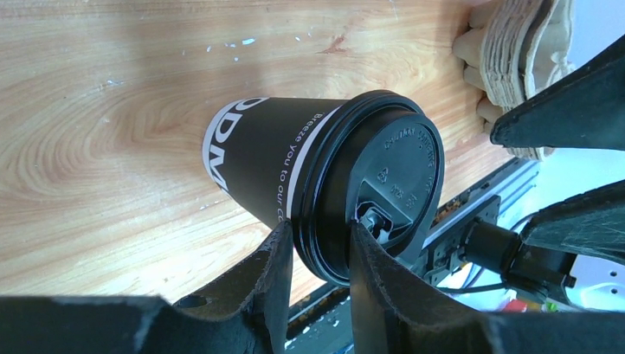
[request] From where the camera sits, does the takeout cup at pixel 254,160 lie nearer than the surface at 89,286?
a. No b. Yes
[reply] b
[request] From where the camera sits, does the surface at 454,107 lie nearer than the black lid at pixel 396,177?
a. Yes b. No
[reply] b
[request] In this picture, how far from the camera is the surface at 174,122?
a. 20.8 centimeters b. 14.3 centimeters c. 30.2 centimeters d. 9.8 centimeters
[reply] a
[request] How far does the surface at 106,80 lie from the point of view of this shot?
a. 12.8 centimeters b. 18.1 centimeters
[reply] b
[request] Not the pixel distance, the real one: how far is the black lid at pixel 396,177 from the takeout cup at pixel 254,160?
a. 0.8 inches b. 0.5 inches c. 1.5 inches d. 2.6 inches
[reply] d
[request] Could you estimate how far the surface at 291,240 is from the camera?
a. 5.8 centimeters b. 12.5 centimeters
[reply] b
